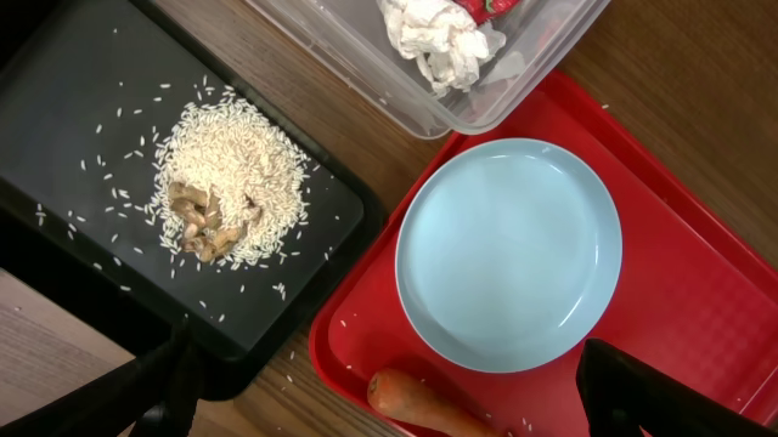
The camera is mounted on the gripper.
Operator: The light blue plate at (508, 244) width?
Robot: Approximately 183 millimeters
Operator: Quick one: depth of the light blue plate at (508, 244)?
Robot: Approximately 323 millimeters
